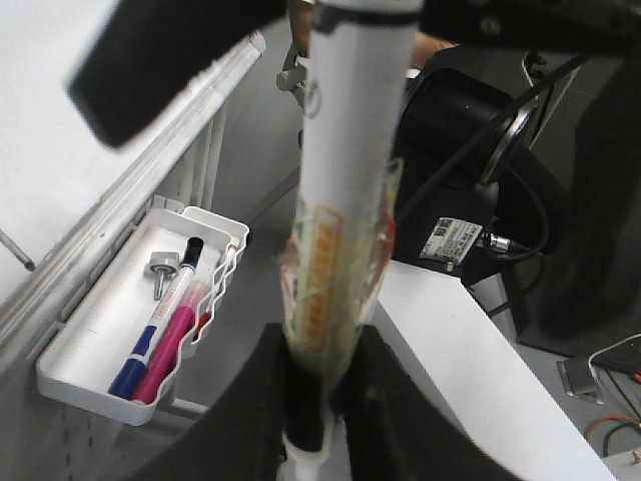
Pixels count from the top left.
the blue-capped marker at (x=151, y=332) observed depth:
0.39 m
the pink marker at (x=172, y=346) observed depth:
0.39 m
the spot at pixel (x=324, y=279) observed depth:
0.11 m
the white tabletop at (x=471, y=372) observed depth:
0.43 m
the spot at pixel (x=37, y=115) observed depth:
0.24 m
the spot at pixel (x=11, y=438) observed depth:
0.34 m
